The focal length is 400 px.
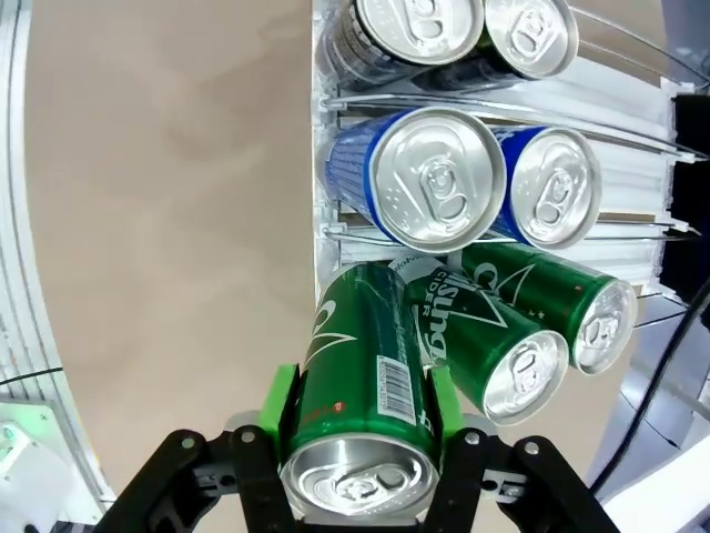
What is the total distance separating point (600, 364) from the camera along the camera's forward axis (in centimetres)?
18.7

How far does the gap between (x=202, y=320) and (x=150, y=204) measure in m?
0.092

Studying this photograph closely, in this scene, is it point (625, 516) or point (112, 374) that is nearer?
point (112, 374)

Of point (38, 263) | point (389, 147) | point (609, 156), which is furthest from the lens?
point (609, 156)

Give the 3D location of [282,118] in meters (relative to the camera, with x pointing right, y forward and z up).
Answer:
(-0.047, 0.247, 0.105)

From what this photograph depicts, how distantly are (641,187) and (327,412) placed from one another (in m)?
0.387

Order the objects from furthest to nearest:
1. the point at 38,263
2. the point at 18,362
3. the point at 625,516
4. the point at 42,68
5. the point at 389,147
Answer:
the point at 625,516
the point at 18,362
the point at 38,263
the point at 42,68
the point at 389,147

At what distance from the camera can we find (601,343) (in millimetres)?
183

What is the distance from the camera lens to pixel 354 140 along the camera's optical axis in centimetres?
16.2

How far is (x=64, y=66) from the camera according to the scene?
0.653 ft

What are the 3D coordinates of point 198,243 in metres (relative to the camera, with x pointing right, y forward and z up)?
(-0.107, 0.261, 0.023)

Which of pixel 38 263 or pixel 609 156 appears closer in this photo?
pixel 38 263

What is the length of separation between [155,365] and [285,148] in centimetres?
19.2

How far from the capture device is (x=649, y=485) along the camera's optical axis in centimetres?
57.5

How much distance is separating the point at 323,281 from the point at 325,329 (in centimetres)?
13.1

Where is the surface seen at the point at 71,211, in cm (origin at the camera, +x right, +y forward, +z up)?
(-20.1, 23.3, 4.7)

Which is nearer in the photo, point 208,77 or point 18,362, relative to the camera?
point 208,77

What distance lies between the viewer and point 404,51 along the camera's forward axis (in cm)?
13.3

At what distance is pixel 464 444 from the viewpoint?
0.099 metres

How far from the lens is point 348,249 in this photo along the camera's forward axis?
276 millimetres

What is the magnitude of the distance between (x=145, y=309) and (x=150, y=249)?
0.151ft

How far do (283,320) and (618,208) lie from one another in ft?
1.061

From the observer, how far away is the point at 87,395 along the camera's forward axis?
0.276 m
